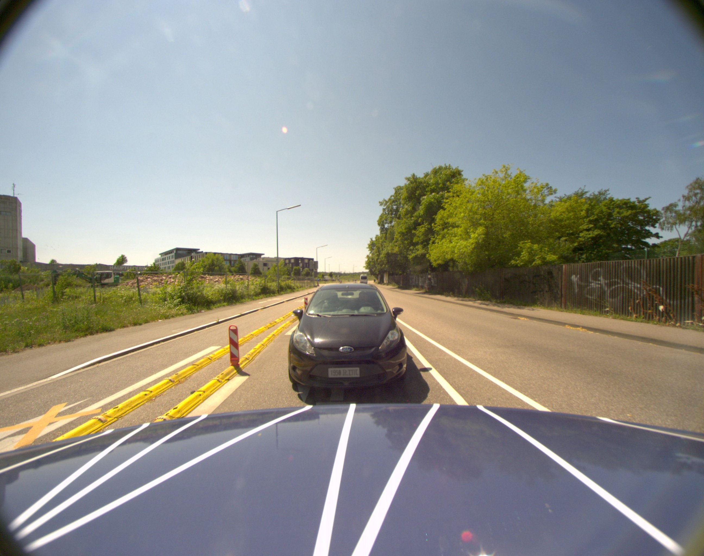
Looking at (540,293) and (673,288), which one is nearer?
(673,288)

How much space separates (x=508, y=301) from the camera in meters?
14.2

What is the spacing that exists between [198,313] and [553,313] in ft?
52.6

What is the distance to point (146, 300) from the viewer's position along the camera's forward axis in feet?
42.3

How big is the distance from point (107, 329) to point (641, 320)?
1685cm

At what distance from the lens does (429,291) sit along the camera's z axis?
25313 mm

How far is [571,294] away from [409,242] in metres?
17.6

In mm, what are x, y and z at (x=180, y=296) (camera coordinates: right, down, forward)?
(-8252, 770, 11801)

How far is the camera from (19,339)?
5.95 metres

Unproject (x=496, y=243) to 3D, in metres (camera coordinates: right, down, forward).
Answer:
(8.56, -2.23, 14.80)

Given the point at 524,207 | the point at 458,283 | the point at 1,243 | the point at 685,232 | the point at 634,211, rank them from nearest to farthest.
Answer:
the point at 1,243, the point at 524,207, the point at 458,283, the point at 634,211, the point at 685,232

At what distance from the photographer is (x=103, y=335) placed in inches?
288

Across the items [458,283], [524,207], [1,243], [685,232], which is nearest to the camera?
[1,243]

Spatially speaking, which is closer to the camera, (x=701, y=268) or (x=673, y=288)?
(x=701, y=268)

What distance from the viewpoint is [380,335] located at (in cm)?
342

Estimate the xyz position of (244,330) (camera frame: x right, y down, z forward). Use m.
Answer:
(-3.73, 1.70, 8.49)

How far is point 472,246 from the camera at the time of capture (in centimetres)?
1347

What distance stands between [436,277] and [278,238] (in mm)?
16000

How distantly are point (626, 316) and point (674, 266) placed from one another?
6.78ft

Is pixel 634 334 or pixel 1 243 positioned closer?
pixel 634 334

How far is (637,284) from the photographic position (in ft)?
27.2

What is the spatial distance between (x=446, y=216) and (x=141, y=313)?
19340mm

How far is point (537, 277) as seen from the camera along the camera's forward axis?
1237 centimetres
